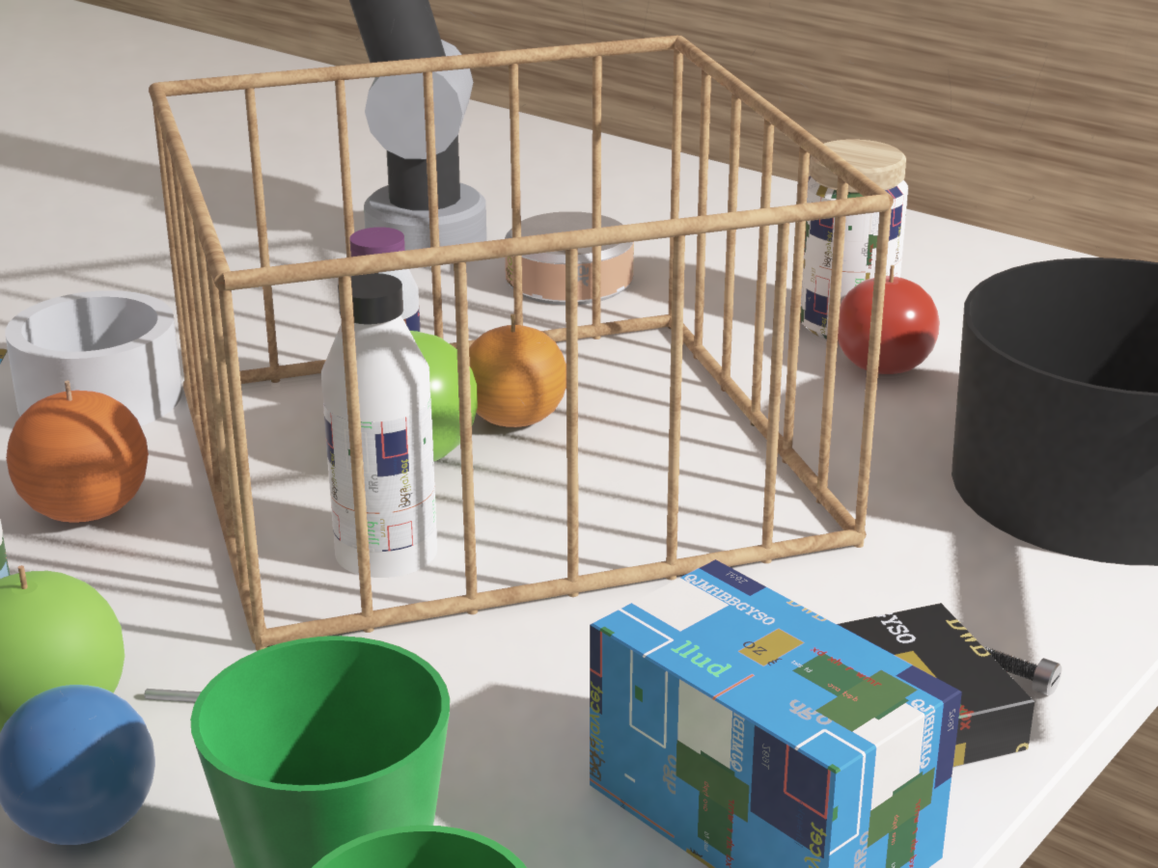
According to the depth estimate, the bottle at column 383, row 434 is 859 millimeters from the camera.
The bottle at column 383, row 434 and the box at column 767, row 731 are 280 millimeters apart.
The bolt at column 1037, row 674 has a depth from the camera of 803 millimeters.
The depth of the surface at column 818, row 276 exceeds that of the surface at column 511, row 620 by 255 millimeters.
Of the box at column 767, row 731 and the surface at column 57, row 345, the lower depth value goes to the box at column 767, row 731.
